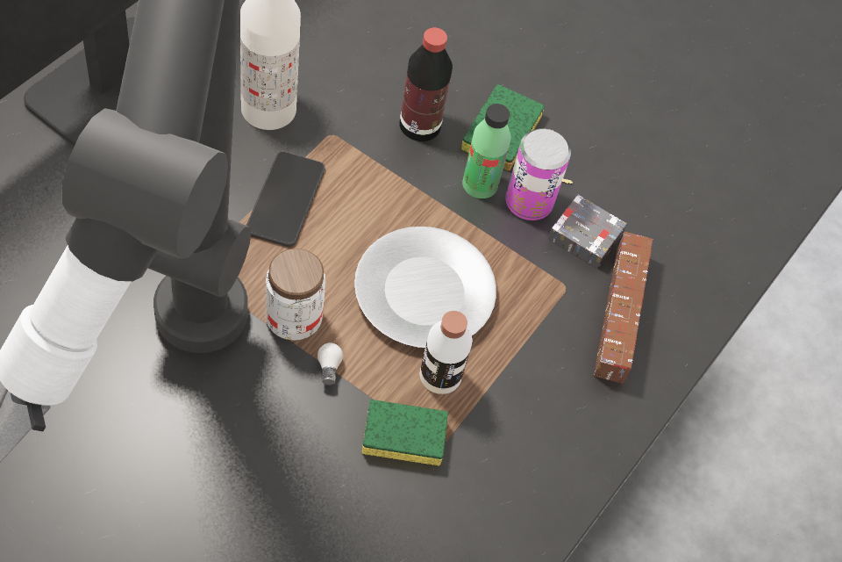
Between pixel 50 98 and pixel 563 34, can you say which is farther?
pixel 563 34

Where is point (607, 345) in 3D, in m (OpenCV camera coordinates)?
(0.230, 0.080, 1.626)

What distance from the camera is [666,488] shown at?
2.34 m

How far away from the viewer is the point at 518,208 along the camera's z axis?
1.75 meters

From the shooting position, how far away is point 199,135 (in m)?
1.02

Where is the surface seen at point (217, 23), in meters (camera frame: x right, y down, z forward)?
(-0.162, -0.205, 1.047)

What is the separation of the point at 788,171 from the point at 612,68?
0.966 ft

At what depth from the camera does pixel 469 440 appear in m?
1.58

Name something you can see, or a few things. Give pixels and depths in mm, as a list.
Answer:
- can (538, 174): 1675 mm
- bottle (445, 353): 1532 mm

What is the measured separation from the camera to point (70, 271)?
1008 millimetres

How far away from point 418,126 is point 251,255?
297 millimetres

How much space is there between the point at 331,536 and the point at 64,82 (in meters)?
0.74

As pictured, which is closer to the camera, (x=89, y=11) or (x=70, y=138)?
(x=89, y=11)

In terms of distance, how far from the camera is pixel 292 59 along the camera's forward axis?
1699 millimetres

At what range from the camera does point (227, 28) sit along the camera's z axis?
1.22 meters

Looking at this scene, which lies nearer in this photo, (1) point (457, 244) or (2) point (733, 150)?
(1) point (457, 244)

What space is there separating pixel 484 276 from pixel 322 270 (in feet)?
0.79

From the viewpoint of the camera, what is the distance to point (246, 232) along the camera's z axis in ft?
4.93
